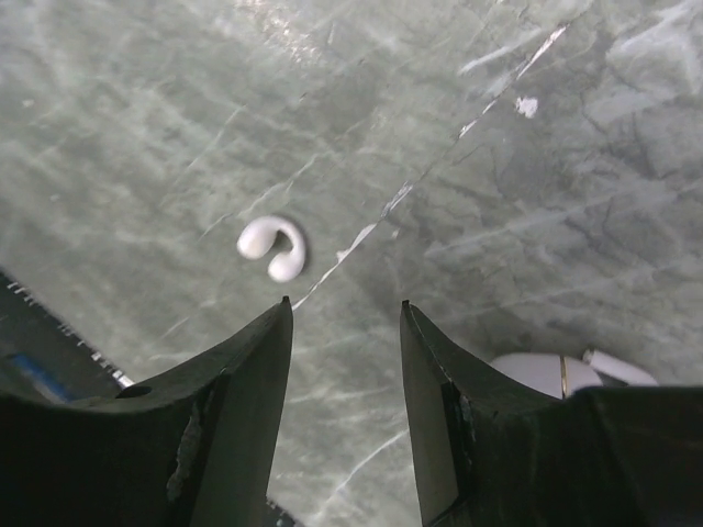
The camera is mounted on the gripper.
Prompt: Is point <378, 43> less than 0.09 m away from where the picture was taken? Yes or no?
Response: no

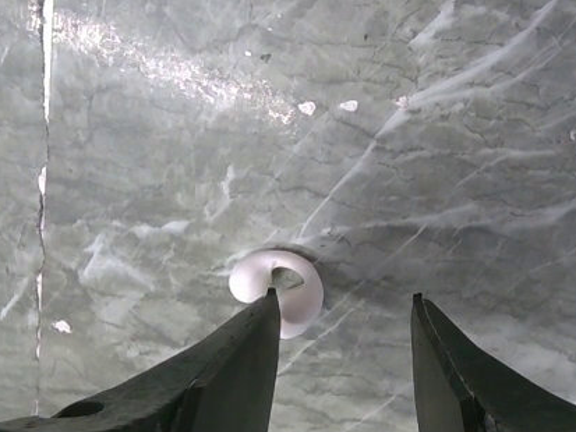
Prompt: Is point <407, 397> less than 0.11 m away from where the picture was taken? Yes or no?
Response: no

